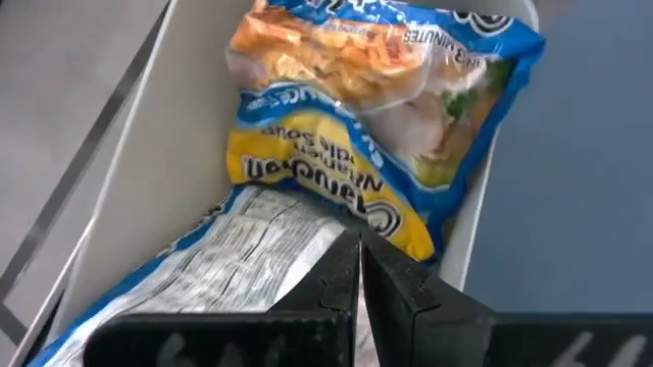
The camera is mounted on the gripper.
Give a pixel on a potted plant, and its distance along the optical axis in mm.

Not in view

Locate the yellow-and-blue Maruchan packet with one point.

<318, 155>

